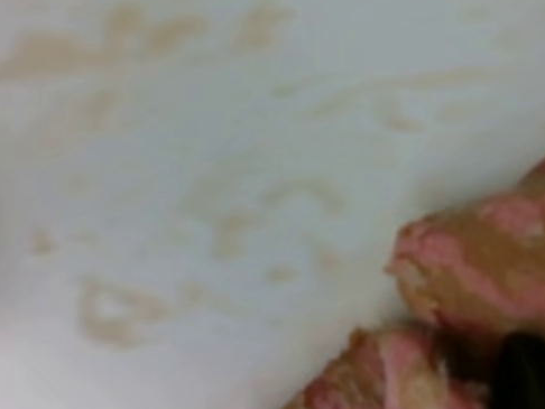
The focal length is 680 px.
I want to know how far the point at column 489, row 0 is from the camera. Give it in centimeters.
Approximately 12.2 centimeters
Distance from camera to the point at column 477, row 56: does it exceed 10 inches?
No
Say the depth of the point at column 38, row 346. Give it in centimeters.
Approximately 14.0 centimeters
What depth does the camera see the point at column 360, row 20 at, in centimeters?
Approximately 12.6 centimeters
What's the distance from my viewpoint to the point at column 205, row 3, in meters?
Approximately 0.130 meters
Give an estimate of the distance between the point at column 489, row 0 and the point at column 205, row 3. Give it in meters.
Approximately 0.052 meters
